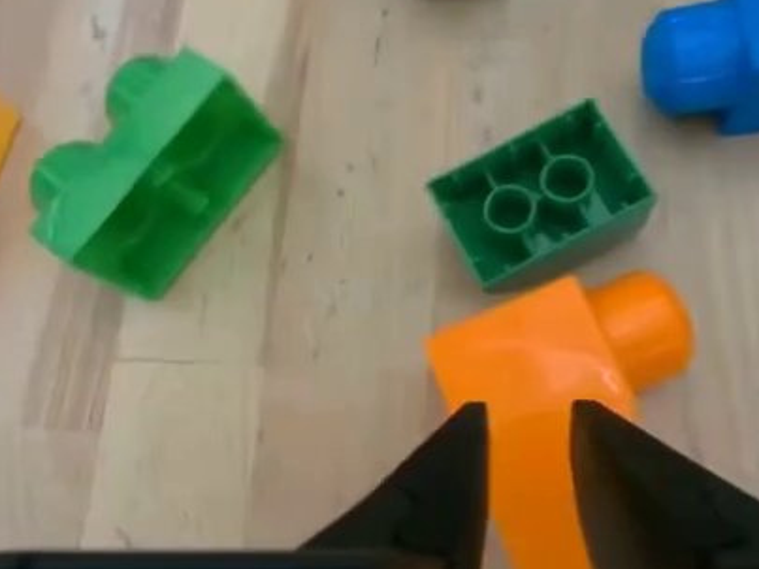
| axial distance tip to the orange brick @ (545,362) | 2.4 cm. |
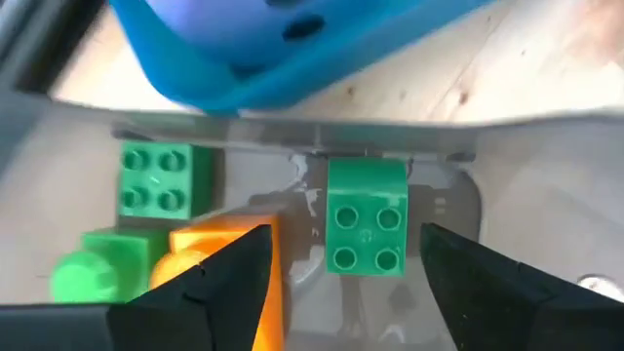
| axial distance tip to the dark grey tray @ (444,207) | 3.2 cm. |
